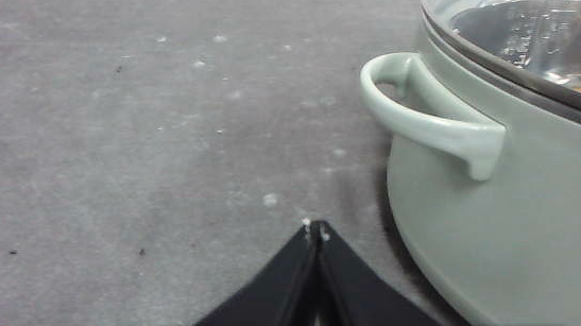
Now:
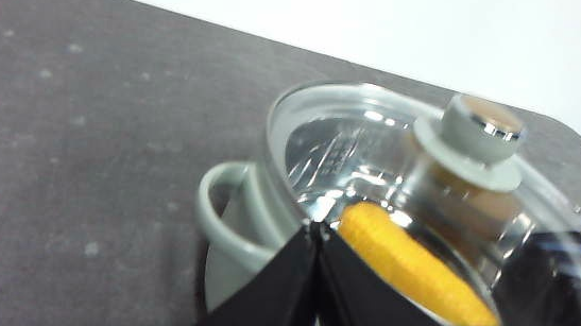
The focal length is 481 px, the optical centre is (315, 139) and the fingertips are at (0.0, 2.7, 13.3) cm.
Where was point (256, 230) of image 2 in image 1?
[441, 113]
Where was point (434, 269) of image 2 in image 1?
out of view
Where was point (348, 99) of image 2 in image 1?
out of view
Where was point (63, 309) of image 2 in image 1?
[254, 256]
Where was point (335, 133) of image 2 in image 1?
[508, 24]
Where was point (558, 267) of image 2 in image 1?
out of view
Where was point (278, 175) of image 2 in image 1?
[456, 42]
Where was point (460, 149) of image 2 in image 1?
out of view
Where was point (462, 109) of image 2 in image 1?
out of view
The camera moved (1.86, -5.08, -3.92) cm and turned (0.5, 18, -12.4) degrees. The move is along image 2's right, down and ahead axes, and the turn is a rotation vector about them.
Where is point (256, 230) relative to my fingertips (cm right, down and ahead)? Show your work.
Match in image 1: (441, 113)
Lens distortion: small
Corrected for the turn = (441, 113) rotated by (-0.5, -18, 12.4) degrees = (290, 129)
Parallax in y = 129 − 230 = -101 px
Pixels from centre = 129 − 139 = -10 px
Depth = (focal length × move down − pixels from centre × move ahead) ÷ parallax = (481 × (-5.08) − (-10) × (-3.92)) ÷ (-101) = (-2443.48 − 39.2) ÷ (-101) = -2482.68 ÷ (-101) = 24.6 cm
Right of the camera = (x − centre x) × depth ÷ focal length = (256 − 315) × 24.6 ÷ 481 = -3.0 cm
Down from the camera = (y − centre y) × depth ÷ focal length = (230 − 139) × 24.6 ÷ 481 = 4.7 cm
From the fingertips = (right, down, depth) − fingertips = (-3.0, 4.7, 24.6) − (0.0, 2.7, 13.3) = (-3.0, 2.0, 11.3) cm
Would closing now pinch that exact spot? no
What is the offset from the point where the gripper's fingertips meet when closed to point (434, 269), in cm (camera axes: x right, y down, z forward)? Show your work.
Match in image 1: out of view, so can't triangulate
Depth by eye ≈ 32.7 cm
Right of the camera = (x − centre x) × depth ÷ focal length = (434 − 315) × 32.7 ÷ 481 = 8.1 cm
Down from the camera = (y − centre y) × depth ÷ focal length = (269 − 139) × 32.7 ÷ 481 = 8.8 cm
From the fingertips = (right, down, depth) − fingertips = (8.1, 8.8, 32.7) − (0.0, 2.7, 13.3) = (8.1, 6.1, 19.4) cm
Would closing now pinch that exact spot? no
